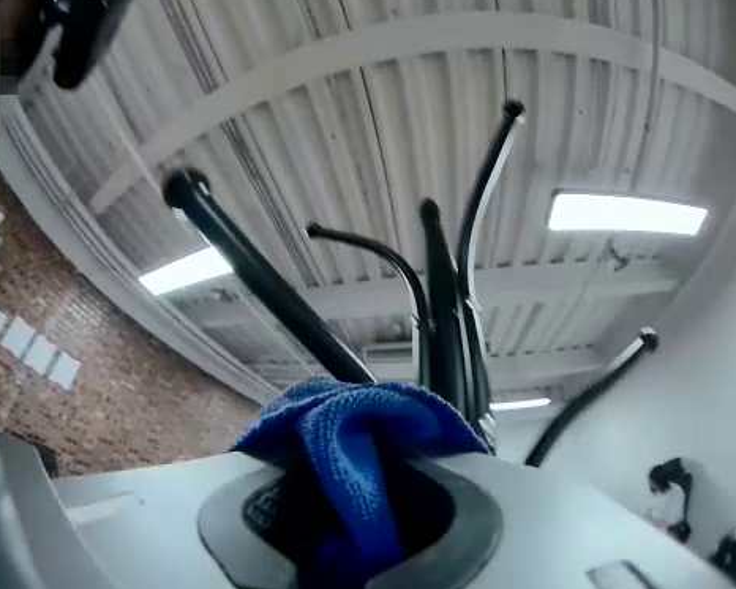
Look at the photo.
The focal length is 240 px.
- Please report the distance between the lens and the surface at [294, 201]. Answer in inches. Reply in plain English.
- The camera is separated from the surface at [294, 201] by 69.9 in.
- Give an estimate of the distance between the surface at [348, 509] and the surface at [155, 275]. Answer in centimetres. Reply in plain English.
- The Euclidean distance from the surface at [348, 509] to the surface at [155, 275] measures 218.3 cm.
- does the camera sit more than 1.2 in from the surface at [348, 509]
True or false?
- true
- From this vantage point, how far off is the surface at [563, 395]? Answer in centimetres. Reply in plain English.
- The camera sees the surface at [563, 395] at a depth of 362.8 cm.
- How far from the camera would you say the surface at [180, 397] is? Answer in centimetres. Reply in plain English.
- From where the picture was taken, the surface at [180, 397] is about 249.8 cm away.
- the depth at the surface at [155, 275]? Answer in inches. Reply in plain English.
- The distance from the camera to the surface at [155, 275] is 58.4 in.
